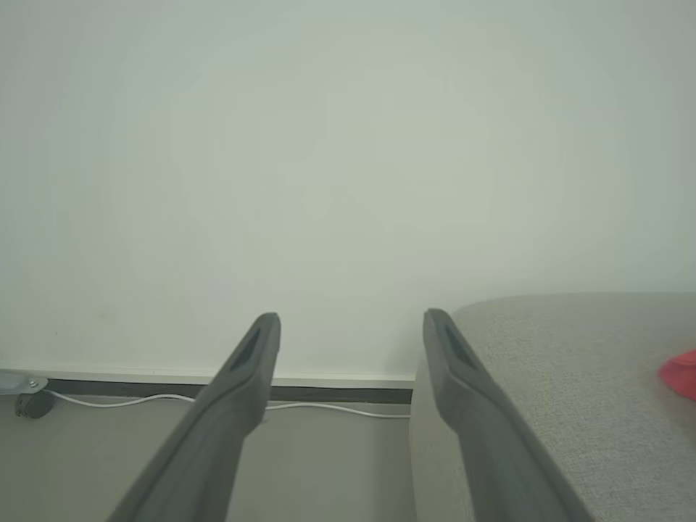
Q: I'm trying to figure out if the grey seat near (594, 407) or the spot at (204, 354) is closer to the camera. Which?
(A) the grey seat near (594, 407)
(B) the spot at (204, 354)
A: (A) the grey seat near (594, 407)
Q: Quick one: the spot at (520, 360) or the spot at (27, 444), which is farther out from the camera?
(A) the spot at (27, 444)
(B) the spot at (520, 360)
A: (A) the spot at (27, 444)
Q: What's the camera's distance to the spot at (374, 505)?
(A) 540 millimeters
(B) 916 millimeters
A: (A) 540 millimeters
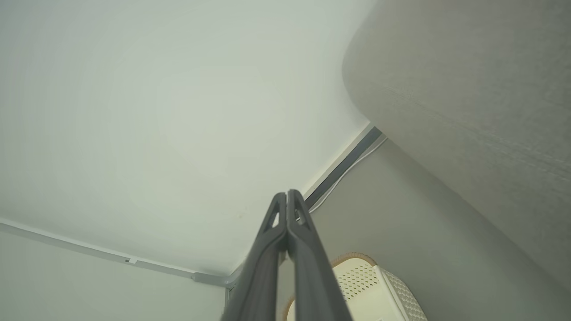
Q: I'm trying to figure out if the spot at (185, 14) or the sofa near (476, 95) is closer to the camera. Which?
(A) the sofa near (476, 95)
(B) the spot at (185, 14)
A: (A) the sofa near (476, 95)
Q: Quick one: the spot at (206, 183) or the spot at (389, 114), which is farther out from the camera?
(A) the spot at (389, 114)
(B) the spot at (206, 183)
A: (B) the spot at (206, 183)
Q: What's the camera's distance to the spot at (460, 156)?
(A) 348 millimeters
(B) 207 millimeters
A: (B) 207 millimeters
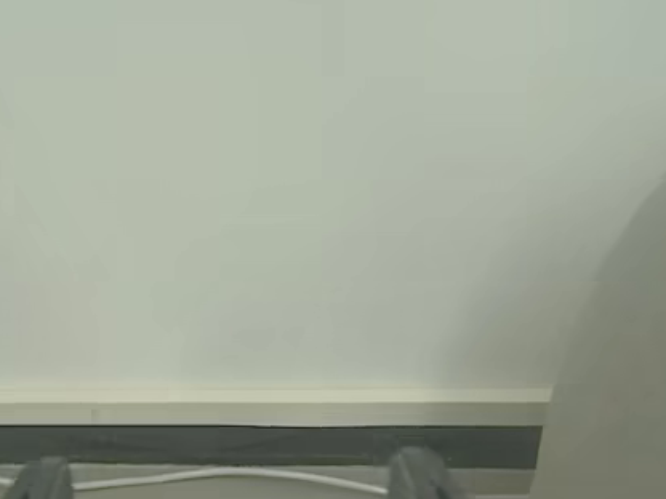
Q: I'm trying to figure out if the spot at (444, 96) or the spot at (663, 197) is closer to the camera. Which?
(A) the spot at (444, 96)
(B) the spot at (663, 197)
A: (B) the spot at (663, 197)
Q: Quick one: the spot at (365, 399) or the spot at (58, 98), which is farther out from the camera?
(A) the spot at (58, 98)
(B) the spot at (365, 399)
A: (B) the spot at (365, 399)
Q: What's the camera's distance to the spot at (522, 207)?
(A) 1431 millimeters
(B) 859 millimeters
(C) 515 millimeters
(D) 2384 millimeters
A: (C) 515 millimeters
